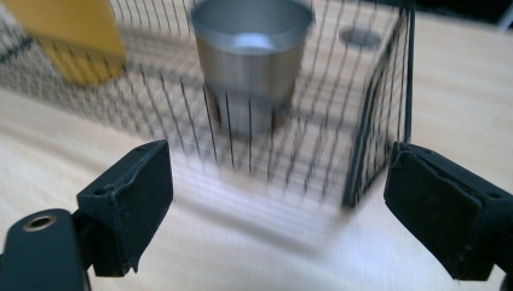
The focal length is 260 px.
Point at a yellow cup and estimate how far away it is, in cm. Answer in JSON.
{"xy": [70, 26], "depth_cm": 19.8}
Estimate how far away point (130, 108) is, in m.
0.233
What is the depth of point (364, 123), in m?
0.219
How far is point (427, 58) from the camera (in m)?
0.285
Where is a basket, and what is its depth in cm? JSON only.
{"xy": [321, 157], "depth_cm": 20.5}
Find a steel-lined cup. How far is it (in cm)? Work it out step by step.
Position in the image: (246, 84)
Edge pixels: (202, 67), (299, 67)
Size in pixels = 299 - 202 = 97 px
True size ~ 6.9 cm
Distance = focal length * true size / size in pixels = 260 * 6.9 / 97 = 18.5 cm
